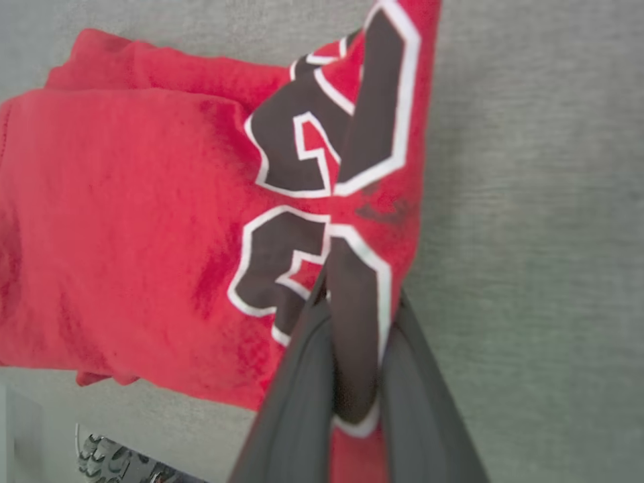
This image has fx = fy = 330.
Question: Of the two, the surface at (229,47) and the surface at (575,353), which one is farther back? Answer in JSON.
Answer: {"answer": "surface at (229,47)"}

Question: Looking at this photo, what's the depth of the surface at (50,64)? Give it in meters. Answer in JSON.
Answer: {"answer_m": 0.213}

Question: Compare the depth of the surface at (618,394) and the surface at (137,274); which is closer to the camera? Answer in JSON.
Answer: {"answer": "surface at (618,394)"}

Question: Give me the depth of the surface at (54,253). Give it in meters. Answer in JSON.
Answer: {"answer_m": 0.146}

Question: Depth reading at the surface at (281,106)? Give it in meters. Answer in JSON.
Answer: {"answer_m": 0.113}

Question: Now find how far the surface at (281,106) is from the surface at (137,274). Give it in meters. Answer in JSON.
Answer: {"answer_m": 0.082}

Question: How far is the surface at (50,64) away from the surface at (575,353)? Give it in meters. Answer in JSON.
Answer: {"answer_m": 0.317}

